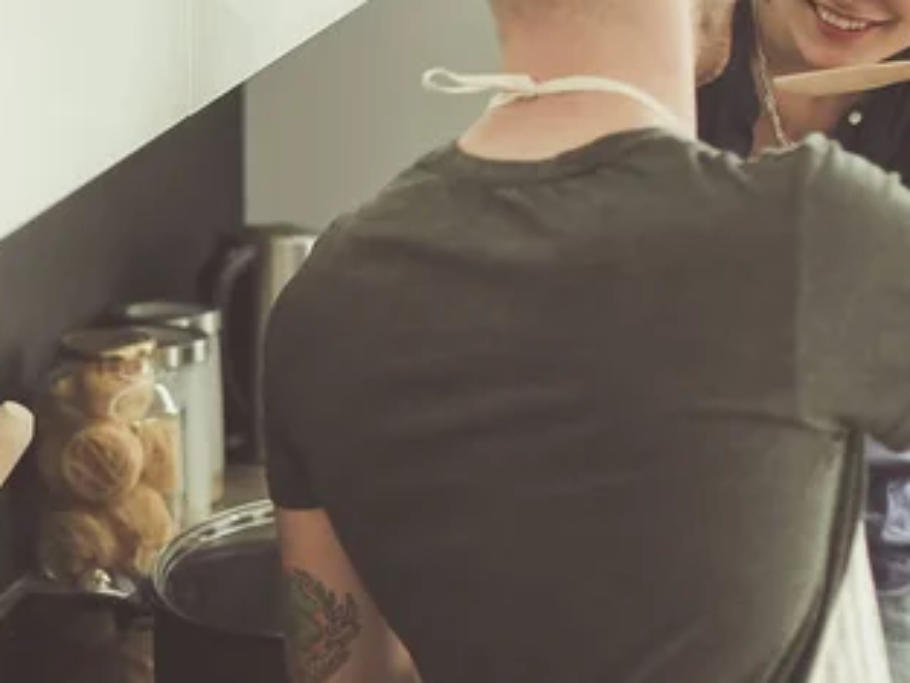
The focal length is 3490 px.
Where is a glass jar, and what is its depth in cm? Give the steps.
Pixel: (106, 457)
Edges: (106, 571), (111, 329)
Size in the image = √((111 - 106)² + (571 - 329)²) = 242 px
Physical size ≈ 24.7 cm
Depth = focal length · physical size / size in the image = 3490 · 24.7 / 242 = 356.2 cm
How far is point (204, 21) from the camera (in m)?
2.657
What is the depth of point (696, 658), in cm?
240.2
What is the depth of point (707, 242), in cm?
231.1
